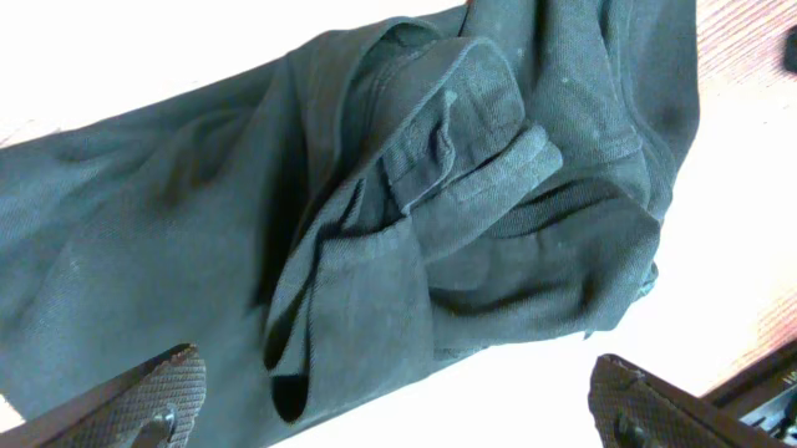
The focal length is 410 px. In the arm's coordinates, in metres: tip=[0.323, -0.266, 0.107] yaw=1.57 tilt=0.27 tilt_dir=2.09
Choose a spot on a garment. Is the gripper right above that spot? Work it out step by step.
Garment: at (371, 212)
Spot straight below the gripper: (344, 221)
Error right in the image ≈ 0.010 m
Error up in the image ≈ 0.011 m
Image right, in the arm's axes = (cos(yaw), sin(yaw)) = (cos(1.57), sin(1.57)) = (0.001, 1.000)
Image up, in the arm's axes = (-sin(yaw), cos(yaw)) = (-1.000, 0.001)
Move = error right × image right + error up × image up = 0.010 × (0.001, 1.000) + 0.011 × (-1.000, 0.001) = (-0.011, 0.010) m
New position = tip + move = (0.323, -0.266) + (-0.011, 0.010) = (0.312, -0.256) m
Distance to move = √((-0.011)² + 0.010²) = 0.015 m
Lined up (within 0.02 m)? 0.015 < 0.02, so yes
